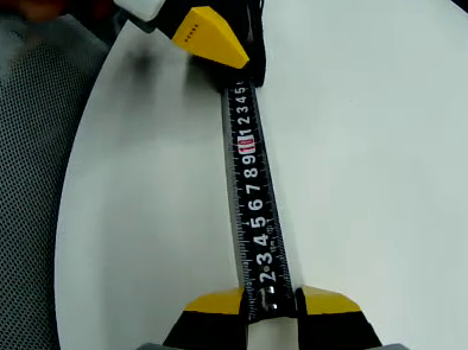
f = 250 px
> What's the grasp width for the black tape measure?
Maybe 2.3 cm.
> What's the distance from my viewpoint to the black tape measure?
The depth is 12.2 cm.
